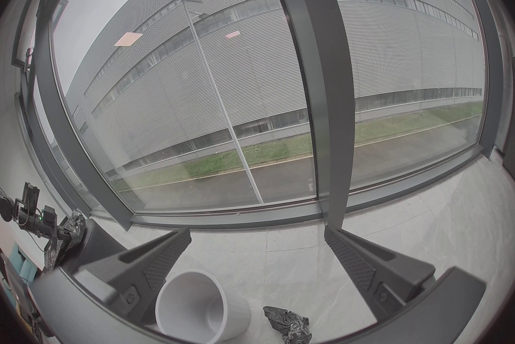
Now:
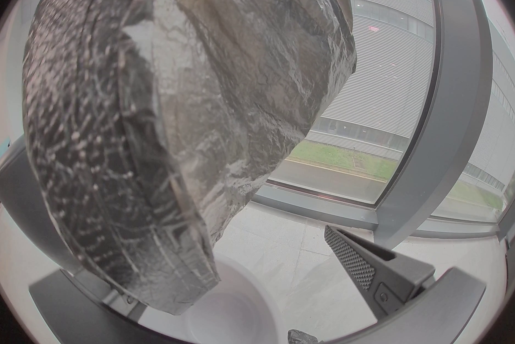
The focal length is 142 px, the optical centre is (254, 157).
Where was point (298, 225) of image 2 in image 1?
[262, 235]
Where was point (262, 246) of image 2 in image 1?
[240, 257]
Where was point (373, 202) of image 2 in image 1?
[315, 196]
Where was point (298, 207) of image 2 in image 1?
[257, 222]
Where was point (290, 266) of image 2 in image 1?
[261, 265]
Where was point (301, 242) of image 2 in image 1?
[266, 246]
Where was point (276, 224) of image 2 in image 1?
[247, 239]
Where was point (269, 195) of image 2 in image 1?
[235, 221]
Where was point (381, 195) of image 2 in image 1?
[316, 187]
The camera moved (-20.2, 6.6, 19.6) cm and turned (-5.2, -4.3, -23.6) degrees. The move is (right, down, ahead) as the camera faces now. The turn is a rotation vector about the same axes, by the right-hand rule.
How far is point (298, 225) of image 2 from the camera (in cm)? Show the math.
In image 1: (262, 235)
Lens distortion: too large to triangulate
Depth by eye ≈ 44.0 cm
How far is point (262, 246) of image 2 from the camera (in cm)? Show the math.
In image 1: (240, 257)
Lens distortion: too large to triangulate
Depth by eye ≈ 38.8 cm
